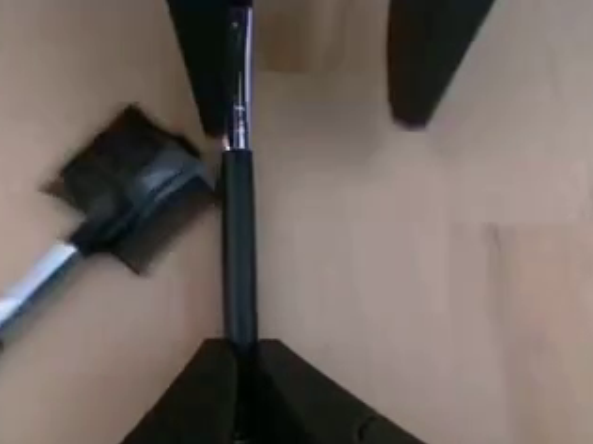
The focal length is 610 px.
What distance is the thin brush @ (238, 243) from the camera at? [cm] Round it.
10
Please identify which of pixel (96, 68) and pixel (336, 435) is nearest the camera.
pixel (336, 435)
How far would I have to move to get from pixel (304, 219) to pixel (96, 68) in a straight line? [cm] Round it.
5
